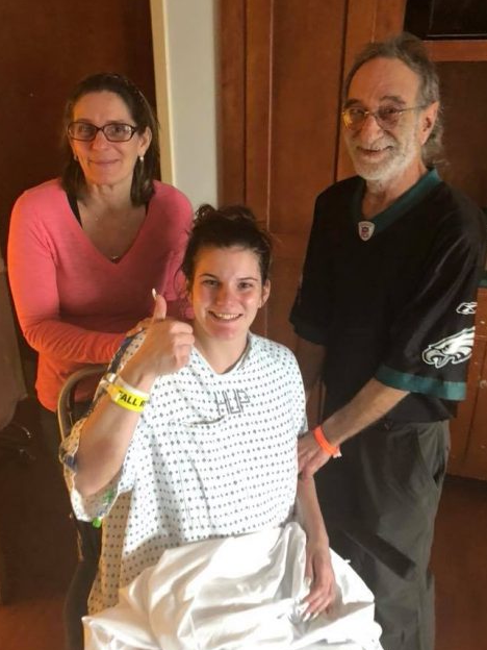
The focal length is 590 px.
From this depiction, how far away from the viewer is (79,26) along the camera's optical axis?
2347 mm

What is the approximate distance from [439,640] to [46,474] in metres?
1.61

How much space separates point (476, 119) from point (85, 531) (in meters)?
2.06

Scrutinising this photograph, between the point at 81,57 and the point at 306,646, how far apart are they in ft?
7.45

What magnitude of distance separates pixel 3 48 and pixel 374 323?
190 centimetres

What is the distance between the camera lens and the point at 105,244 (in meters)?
1.41

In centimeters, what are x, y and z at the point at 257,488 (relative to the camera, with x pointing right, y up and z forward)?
(3, -33, 118)

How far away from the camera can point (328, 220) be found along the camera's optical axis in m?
1.47

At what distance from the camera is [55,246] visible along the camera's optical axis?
135 centimetres

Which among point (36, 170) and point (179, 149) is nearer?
point (179, 149)

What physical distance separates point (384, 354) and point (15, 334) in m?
1.65

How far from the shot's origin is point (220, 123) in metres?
2.08

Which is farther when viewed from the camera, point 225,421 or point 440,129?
point 440,129

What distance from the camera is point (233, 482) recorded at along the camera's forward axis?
1153 millimetres

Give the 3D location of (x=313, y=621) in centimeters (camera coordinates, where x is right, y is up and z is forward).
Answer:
(13, -55, 108)

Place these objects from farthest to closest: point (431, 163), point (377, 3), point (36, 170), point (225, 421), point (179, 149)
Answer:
point (36, 170)
point (179, 149)
point (377, 3)
point (431, 163)
point (225, 421)

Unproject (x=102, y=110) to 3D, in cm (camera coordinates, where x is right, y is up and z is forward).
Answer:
(-31, 47, 130)

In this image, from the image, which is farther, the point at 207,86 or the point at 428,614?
the point at 207,86

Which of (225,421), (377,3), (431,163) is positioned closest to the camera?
(225,421)

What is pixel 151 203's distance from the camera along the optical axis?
4.78 ft

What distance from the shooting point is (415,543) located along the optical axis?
56.5 inches

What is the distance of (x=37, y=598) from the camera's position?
6.27 ft

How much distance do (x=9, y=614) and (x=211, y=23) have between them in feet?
6.61
